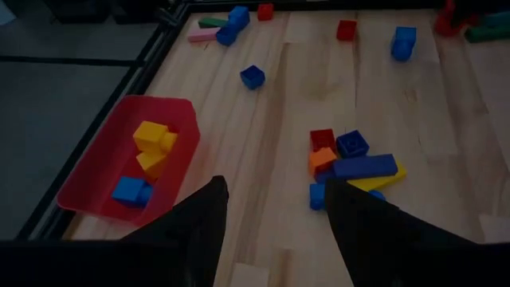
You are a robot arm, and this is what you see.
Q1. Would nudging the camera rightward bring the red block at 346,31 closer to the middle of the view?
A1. yes

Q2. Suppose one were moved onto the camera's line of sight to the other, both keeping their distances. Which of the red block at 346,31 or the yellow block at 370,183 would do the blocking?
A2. the yellow block

